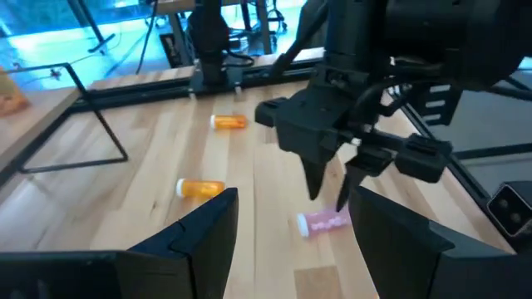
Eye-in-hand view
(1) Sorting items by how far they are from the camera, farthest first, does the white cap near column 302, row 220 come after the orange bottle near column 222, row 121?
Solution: yes
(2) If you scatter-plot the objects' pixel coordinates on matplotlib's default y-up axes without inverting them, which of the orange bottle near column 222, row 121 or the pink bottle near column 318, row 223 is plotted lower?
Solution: the orange bottle
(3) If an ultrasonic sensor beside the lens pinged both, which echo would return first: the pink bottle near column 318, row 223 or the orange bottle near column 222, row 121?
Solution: the pink bottle
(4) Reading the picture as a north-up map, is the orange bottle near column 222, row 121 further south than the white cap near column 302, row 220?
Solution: no
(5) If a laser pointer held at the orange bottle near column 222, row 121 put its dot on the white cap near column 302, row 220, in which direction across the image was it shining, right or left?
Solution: right
